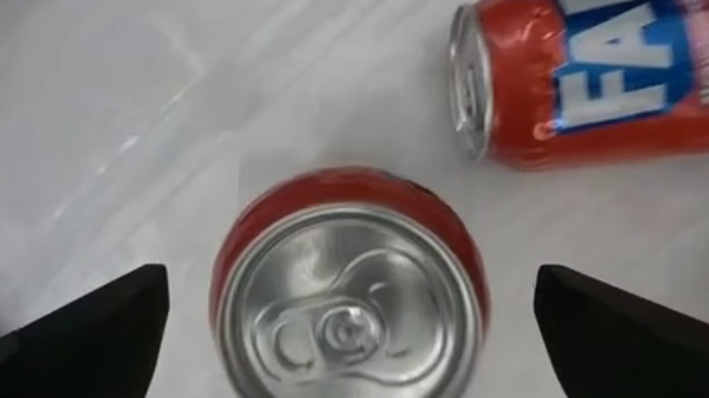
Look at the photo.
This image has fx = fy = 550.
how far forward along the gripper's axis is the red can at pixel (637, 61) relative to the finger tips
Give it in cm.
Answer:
Around 6.0cm
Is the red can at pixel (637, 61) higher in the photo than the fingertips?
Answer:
Yes
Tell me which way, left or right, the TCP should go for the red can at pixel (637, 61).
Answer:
Right
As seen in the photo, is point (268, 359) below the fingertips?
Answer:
Yes
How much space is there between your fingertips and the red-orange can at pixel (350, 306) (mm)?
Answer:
Around 4mm
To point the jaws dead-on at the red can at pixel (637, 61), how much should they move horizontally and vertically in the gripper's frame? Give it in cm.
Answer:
8.6cm right, 3.8cm up
